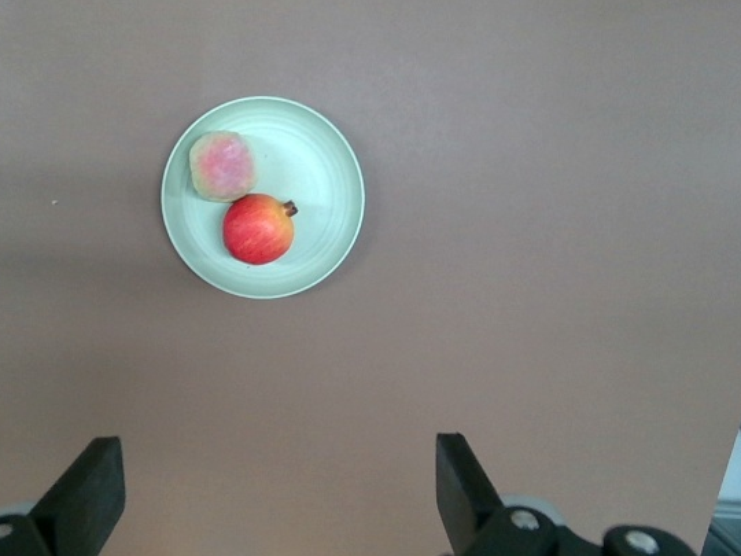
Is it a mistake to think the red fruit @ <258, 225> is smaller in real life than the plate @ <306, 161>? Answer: no
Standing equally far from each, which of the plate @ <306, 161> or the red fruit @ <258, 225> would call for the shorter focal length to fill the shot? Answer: the plate
